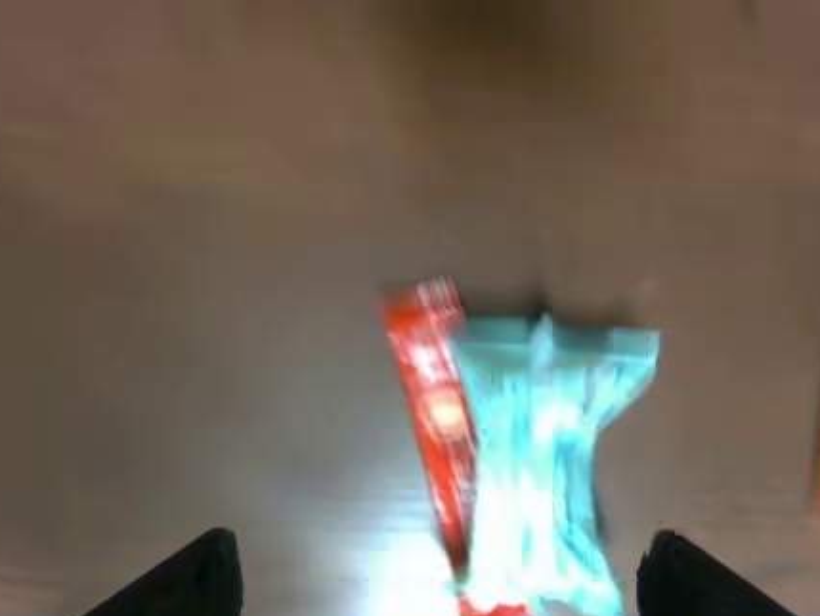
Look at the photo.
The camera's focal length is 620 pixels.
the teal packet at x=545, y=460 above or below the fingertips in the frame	above
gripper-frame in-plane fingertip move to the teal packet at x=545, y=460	0.052 metres to the right, 0.099 metres down
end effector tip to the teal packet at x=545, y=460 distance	0.196 metres
